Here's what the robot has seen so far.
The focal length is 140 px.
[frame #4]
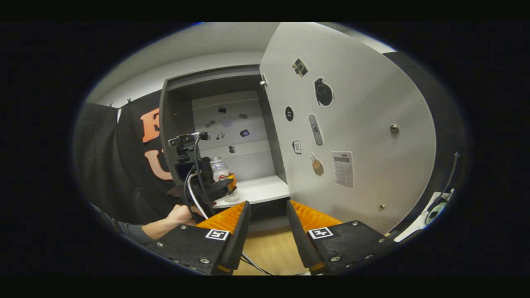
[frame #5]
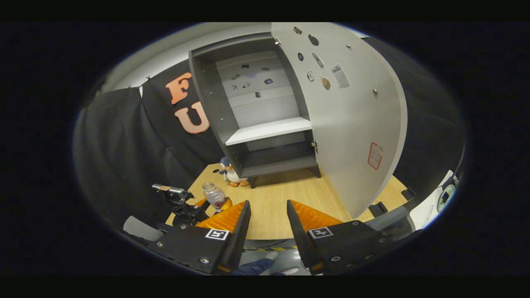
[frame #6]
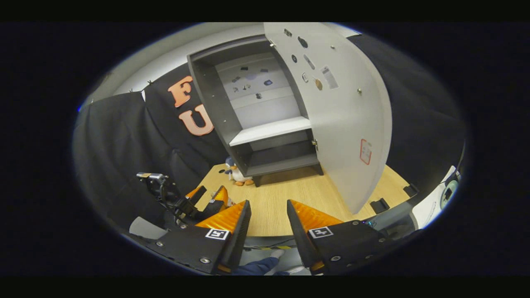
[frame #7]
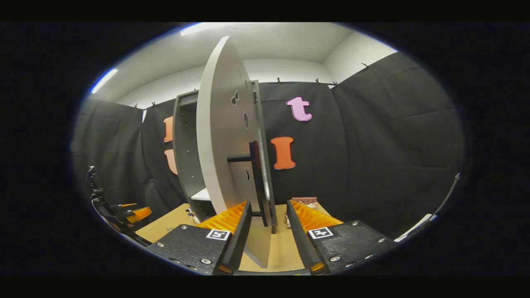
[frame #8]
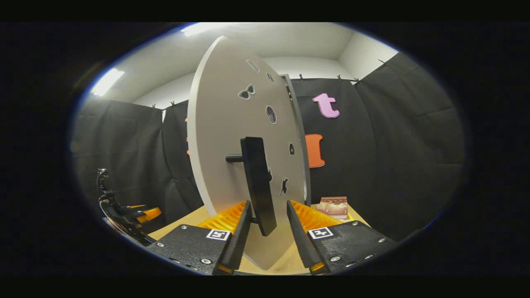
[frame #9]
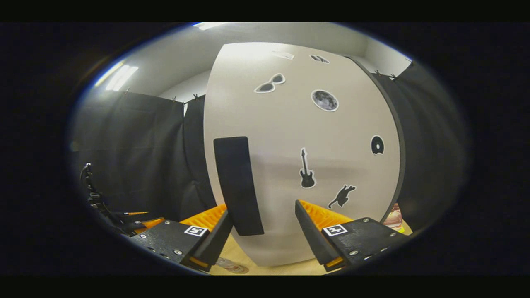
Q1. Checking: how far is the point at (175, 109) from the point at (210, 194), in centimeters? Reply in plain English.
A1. The distance separating the point at (175, 109) and the point at (210, 194) is roughly 98.3 cm.

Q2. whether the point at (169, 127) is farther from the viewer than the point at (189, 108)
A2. No

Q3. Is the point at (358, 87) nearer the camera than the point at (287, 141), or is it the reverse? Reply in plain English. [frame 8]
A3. Weighing the point at (358, 87) against the point at (287, 141) for camera distance, the nearer is the point at (287, 141).

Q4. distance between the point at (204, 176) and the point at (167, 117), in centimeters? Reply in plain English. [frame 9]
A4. From the point at (204, 176) to the point at (167, 117) it is 72.6 cm.

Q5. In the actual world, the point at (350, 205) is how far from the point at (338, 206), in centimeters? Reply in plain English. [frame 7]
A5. The point at (350, 205) and the point at (338, 206) are 13.3 cm apart.

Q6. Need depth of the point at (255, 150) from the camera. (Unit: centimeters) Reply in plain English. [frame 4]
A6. Along the camera's viewing axis, the point at (255, 150) is 82.4 cm out.

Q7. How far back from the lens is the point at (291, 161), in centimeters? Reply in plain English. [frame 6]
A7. The point at (291, 161) lies at roughly 73.1 cm from the camera.

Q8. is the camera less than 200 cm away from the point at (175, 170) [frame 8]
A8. Yes

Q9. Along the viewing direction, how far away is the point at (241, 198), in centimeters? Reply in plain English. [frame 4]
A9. Relative to the camera, the point at (241, 198) sits at a depth of 52.0 cm.

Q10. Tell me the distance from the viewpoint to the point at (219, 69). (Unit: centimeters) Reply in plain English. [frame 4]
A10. From the lens, the point at (219, 69) is about 41.3 cm away.

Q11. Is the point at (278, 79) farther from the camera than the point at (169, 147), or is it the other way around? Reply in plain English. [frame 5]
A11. For the point at (278, 79) versus the point at (169, 147), the deeper object is the point at (169, 147).

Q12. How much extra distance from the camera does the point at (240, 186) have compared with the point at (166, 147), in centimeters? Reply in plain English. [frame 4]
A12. Taking the point at (166, 147) as the reference, the point at (240, 186) is farther away by 34.6 cm.

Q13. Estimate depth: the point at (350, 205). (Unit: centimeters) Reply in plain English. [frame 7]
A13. Relative to the camera, the point at (350, 205) sits at a depth of 99.3 cm.

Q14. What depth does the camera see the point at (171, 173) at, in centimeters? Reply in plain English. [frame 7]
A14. The point at (171, 173) is at a depth of 105.9 cm.

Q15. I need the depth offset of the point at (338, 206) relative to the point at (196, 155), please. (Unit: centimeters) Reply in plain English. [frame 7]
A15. Behind the point at (196, 155), at a greater camera distance, sits the point at (338, 206), by 33.7 cm.

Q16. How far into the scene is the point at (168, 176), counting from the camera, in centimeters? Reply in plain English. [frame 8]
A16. Measured from the camera, the point at (168, 176) is 109.4 cm away.

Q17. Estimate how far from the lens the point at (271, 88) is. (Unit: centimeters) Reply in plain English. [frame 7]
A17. The range from the camera to the point at (271, 88) is 106.7 cm.

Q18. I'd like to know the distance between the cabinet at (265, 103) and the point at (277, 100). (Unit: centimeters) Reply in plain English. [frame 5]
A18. The cabinet at (265, 103) and the point at (277, 100) are 8.4 cm apart.

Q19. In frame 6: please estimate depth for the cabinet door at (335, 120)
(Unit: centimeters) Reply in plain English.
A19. The distance between the camera and the cabinet door at (335, 120) comes out to 30.6 cm.

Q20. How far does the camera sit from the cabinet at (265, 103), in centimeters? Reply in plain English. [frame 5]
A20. Looking through the camera, the cabinet at (265, 103) is about 81.4 cm away.

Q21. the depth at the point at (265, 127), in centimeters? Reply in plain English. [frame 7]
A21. The range from the camera to the point at (265, 127) is 106.0 cm.

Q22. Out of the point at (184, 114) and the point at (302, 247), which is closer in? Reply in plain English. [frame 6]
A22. Comparing how far the point at (184, 114) and the point at (302, 247) are from the camera, the nearer is the point at (302, 247).

